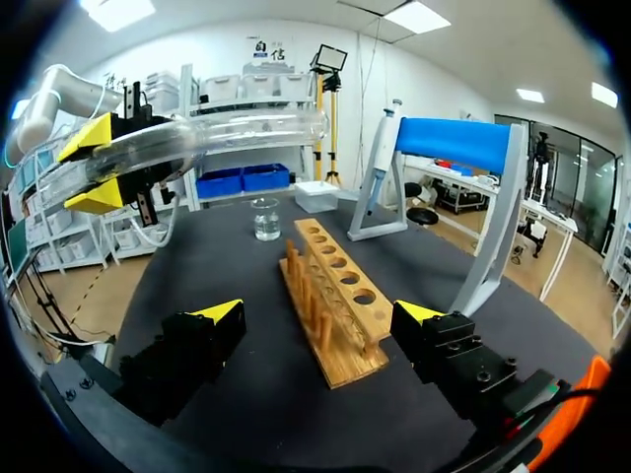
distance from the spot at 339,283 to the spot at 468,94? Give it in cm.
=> 510.8 cm.
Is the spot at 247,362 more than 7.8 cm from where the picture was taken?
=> Yes.
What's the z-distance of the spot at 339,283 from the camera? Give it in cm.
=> 19.9 cm.
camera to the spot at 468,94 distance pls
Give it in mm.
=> 2862 mm.
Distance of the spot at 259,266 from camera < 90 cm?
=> Yes.
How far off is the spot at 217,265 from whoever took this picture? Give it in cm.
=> 36.7 cm.
